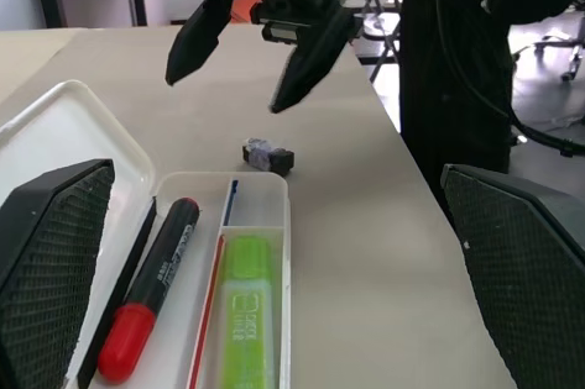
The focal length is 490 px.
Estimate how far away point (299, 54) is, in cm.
27.2
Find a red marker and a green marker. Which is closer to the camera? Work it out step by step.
Red marker: pixel (135, 319), depth ≈ 21.1 cm
Green marker: pixel (247, 387), depth ≈ 19.0 cm
Compare the depths: 19.0 < 21.1
Closer to the camera: green marker
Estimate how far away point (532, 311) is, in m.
0.07
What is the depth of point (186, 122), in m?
0.42
